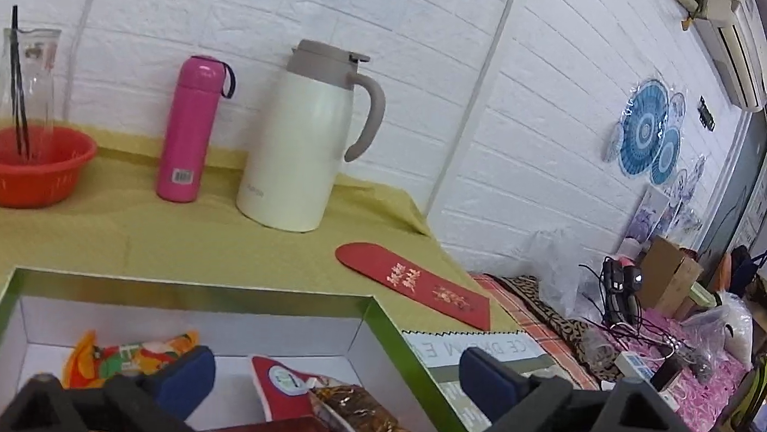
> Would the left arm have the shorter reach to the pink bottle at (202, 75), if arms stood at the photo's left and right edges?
yes
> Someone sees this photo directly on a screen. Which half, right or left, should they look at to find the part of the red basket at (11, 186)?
left
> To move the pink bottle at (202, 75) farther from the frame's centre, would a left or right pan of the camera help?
right
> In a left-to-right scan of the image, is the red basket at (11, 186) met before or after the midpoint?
before
